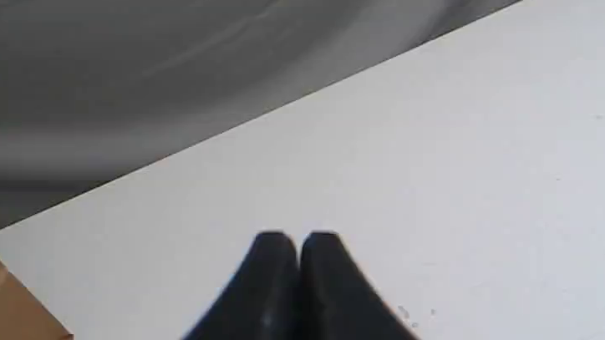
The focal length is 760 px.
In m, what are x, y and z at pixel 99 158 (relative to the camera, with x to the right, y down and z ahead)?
(-0.331, -0.019, 1.235)

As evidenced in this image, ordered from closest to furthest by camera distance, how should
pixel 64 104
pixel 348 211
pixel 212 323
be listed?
pixel 212 323 < pixel 348 211 < pixel 64 104

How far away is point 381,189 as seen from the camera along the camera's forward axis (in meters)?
0.54

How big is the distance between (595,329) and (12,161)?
1008mm

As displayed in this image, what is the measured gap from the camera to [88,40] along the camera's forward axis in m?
1.12

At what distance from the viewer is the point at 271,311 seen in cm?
9.0

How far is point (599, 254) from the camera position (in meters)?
0.41

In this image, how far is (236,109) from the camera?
127.6 cm

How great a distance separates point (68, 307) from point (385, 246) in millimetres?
255

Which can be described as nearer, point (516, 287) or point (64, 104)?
point (516, 287)

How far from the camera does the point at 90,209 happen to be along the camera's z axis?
0.71 meters

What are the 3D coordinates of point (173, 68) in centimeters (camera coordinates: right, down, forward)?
(-20.6, -16.1, 119.5)

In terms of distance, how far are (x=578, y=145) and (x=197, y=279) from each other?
272 mm

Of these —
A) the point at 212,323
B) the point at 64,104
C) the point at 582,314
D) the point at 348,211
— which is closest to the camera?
the point at 212,323

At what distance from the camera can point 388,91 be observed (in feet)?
2.14

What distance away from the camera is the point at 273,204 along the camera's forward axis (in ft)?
1.91

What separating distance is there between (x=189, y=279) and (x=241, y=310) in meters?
0.47

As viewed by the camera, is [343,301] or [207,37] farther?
[207,37]

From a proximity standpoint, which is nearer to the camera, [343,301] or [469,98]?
[343,301]

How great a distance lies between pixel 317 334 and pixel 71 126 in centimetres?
116.3

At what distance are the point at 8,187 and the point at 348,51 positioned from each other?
596 mm

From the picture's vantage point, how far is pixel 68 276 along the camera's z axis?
622mm

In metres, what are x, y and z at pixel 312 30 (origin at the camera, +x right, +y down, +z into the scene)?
(0.016, -0.232, 1.245)
